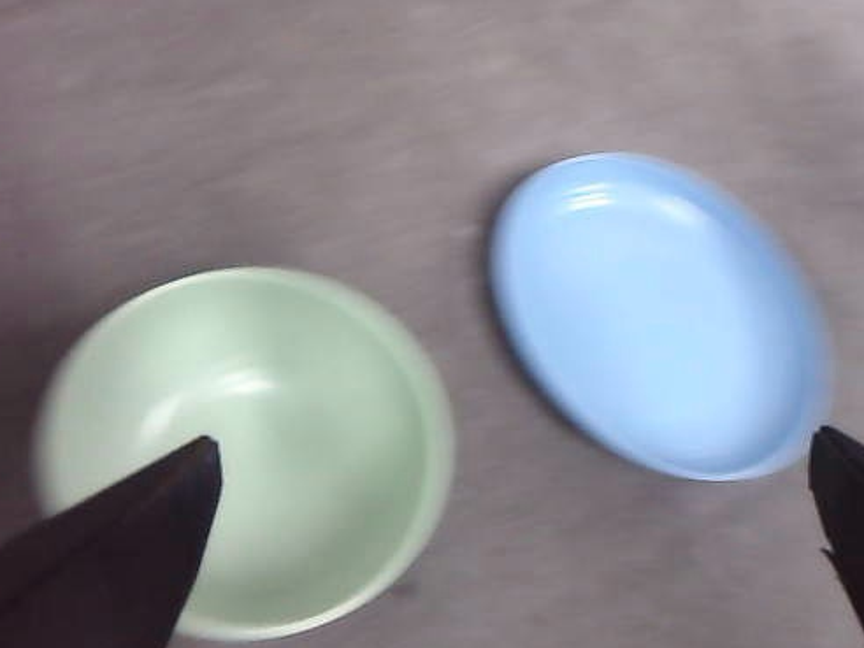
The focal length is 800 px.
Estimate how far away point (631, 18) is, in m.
0.62
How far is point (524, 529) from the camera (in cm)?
36.6
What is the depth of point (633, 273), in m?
0.47
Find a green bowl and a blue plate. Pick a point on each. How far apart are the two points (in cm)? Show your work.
Green bowl: pixel (285, 366), depth ≈ 35.1 cm
Blue plate: pixel (655, 309), depth ≈ 46.2 cm
Difference in the image plane ≈ 18.3 cm
Depth difference = 46.2 − 35.1 = 11.1 cm
Straight-line distance = √(difference in the image plane² + depth difference²) = √(18.3² + 11.1²) = 21.4 cm
